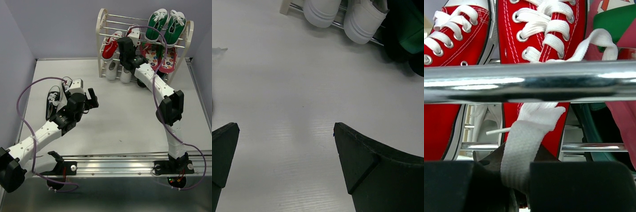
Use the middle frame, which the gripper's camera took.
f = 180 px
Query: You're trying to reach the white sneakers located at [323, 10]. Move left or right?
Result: right
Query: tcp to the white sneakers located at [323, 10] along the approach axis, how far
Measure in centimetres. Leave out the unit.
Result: 28.1
